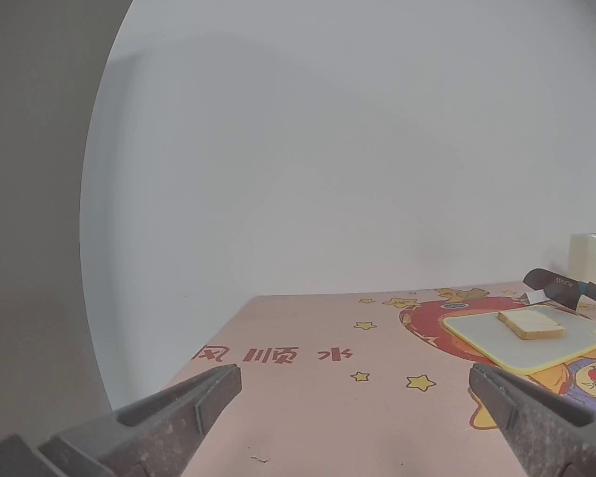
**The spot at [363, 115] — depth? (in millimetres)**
627

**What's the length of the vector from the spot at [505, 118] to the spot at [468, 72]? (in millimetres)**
197

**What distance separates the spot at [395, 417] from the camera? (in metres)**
0.167

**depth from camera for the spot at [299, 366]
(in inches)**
10.9

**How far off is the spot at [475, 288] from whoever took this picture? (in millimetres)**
565

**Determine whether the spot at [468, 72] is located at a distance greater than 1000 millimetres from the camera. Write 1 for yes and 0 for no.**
0

